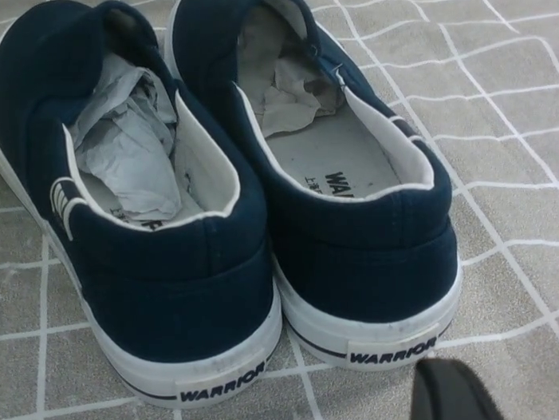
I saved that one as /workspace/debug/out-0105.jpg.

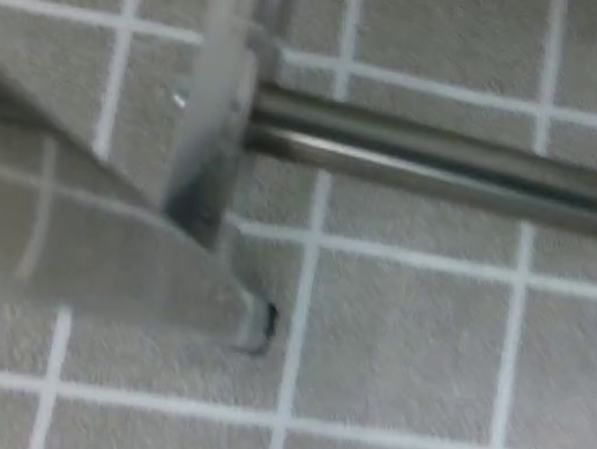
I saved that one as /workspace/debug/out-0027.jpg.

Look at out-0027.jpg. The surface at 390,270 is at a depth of 239 millimeters.
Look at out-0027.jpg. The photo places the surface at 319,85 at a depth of 246 millimeters.
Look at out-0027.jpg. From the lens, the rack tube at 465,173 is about 241 millimeters away.
